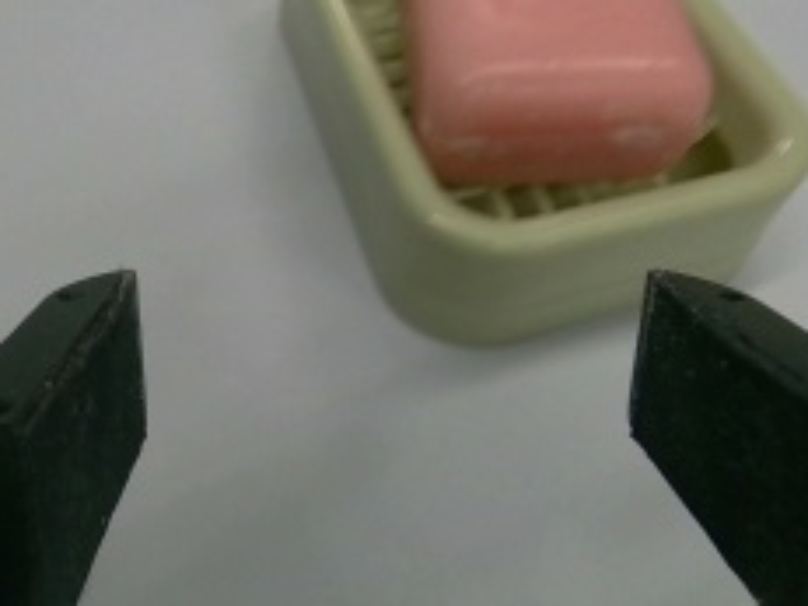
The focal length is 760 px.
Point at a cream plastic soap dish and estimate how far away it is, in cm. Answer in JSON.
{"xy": [512, 267], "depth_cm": 13.8}
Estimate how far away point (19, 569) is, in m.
0.07
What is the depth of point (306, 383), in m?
0.15
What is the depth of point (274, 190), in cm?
17.8
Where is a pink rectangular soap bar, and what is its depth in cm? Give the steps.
Pixel: (547, 22)
Endpoints: (406, 33), (684, 10)
Apparent size = √((684 - 406)² + (33 - 10)²) = 279 px
Physical size ≈ 5.4 cm
Distance from the camera = focal length · physical size / apparent size = 760 · 5.4 / 279 = 14.7 cm
